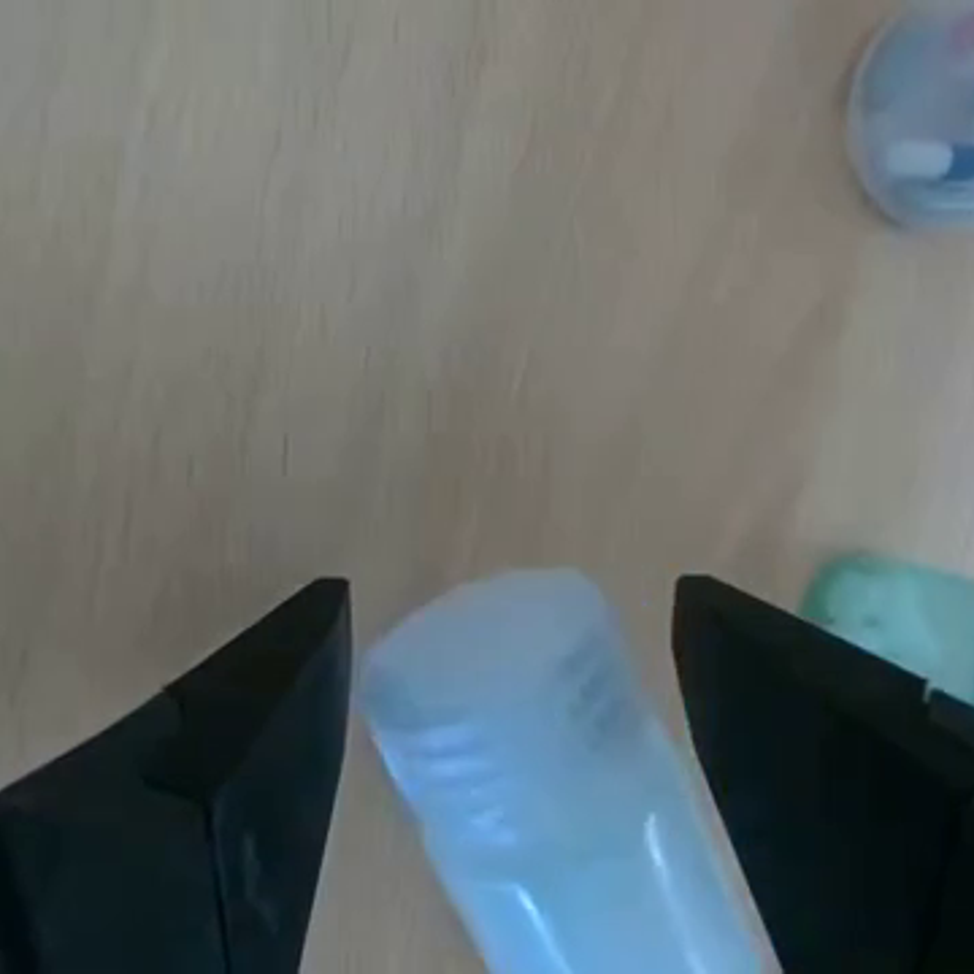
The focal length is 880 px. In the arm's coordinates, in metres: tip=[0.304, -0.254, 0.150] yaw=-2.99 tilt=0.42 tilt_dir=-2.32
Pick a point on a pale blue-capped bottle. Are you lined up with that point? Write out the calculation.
Pale blue-capped bottle: at (493, 710)
Going straight down, the gripper lands at: (470, 611)
Error right in the picture ≈ 0.003 m
Error up in the picture ≈ -0.014 m
Picture right, in the arm's axes = (cos(yaw), sin(yaw)) = (cos(-2.99), sin(-2.99)) = (-0.989, -0.151)
Picture up, in the arm's axes = (-sin(yaw), cos(yaw)) = (0.151, -0.989)
Move = error right × picture right + error up × picture up = 0.003 × (-0.989, -0.151) + (-0.014) × (0.151, -0.989) = (-0.005, 0.013) m
New position = tip + move = (0.304, -0.254) + (-0.005, 0.013) = (0.299, -0.241) m
Length of the move = √((-0.005)² + 0.013²) = 0.014 m
Lined up (within 0.02 m)? 0.014 < 0.02, so yes
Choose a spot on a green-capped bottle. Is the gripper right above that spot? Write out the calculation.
Green-capped bottle: at (967, 664)
Going straight down, the gripper lands at: (470, 611)
Error right in the picture ≈ 0.066 m
Error up in the picture ≈ -0.007 m
Picture right, in the arm's axes = (cos(yaw), sin(yaw)) = (cos(-2.99), sin(-2.99)) = (-0.989, -0.151)
Picture up, in the arm's axes = (-sin(yaw), cos(yaw)) = (0.151, -0.989)
Move = error right × picture right + error up × picture up = 0.066 × (-0.989, -0.151) + (-0.007) × (0.151, -0.989) = (-0.066, -0.003) m
New position = tip + move = (0.304, -0.254) + (-0.066, -0.003) = (0.238, -0.257) m
Length of the move = √((-0.066)² + (-0.003)²) = 0.066 m
Lined up (within 0.02 m)? 0.066 ≥ 0.02, so no
